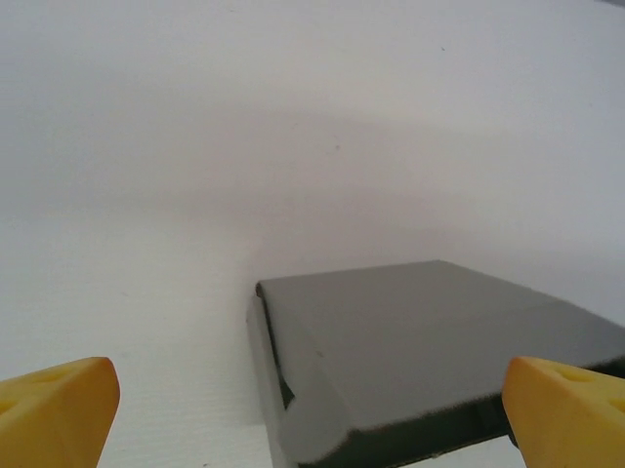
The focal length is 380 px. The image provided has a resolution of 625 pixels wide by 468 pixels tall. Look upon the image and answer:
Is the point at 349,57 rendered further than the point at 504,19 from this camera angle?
No

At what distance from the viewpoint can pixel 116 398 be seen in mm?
94

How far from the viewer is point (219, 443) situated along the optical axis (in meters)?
0.24

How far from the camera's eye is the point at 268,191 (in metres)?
0.29

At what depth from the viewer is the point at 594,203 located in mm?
382

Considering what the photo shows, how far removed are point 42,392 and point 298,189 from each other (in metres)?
0.23

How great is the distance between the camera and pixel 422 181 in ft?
1.07

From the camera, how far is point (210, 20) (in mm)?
307

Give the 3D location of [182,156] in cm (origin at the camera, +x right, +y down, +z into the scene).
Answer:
(-9.1, -5.6, 27.4)

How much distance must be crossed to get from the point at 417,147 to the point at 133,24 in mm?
248

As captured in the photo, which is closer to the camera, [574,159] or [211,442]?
[211,442]

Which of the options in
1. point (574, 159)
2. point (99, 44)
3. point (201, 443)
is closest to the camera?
point (201, 443)

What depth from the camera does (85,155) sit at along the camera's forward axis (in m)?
0.26

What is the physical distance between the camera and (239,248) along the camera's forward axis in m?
0.27

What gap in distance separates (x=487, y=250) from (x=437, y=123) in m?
0.12

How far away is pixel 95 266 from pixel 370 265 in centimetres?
19.1

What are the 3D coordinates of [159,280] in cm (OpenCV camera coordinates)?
(-9.8, 3.0, 25.0)

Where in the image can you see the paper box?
(430,341)
